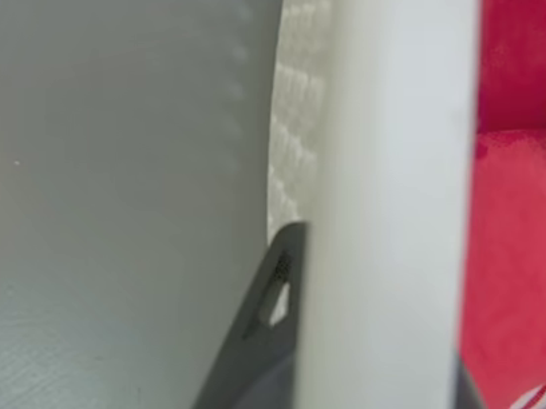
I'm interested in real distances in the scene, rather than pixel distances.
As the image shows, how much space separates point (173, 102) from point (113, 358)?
8.3 centimetres

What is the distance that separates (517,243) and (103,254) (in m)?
0.12

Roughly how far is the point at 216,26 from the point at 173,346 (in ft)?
0.33

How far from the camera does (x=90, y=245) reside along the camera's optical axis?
0.653 feet

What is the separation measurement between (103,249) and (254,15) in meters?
0.08

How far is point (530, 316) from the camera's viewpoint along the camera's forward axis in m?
0.15

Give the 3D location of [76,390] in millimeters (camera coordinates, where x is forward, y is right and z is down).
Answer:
(209, -61, 59)

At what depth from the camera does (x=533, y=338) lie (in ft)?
0.48

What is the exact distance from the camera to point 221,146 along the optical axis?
200 millimetres

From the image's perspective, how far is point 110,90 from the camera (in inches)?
7.40

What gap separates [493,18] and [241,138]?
0.09 m

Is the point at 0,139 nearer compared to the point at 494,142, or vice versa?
the point at 494,142

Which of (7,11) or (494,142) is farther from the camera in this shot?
(7,11)

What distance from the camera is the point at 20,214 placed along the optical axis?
19.2cm

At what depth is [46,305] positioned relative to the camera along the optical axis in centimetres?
20.0

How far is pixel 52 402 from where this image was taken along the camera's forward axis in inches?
8.19

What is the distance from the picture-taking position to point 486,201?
140 millimetres

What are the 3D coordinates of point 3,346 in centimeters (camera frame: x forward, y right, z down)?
(20.0, -8.1, 4.3)

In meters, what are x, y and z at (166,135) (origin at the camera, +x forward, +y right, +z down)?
(0.195, -0.031, -0.020)
